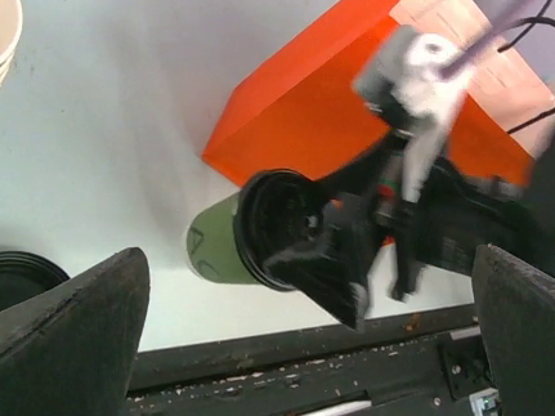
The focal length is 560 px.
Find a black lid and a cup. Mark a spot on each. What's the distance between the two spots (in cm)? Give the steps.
Black lid: at (4, 278), depth: about 40.3 cm
Cup: at (265, 217), depth: about 39.1 cm
Gap in the image plane: about 19.9 cm
Depth gap = 40.3 - 39.1 = 1.2 cm
Distance = sqrt(gap in the image plane^2 + depth gap^2) = sqrt(19.9^2 + 1.2^2) = 19.9 cm
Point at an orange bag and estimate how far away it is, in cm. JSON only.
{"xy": [299, 124], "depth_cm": 48.6}
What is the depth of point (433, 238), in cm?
30.5
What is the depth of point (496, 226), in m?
0.290
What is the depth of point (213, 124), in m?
0.594
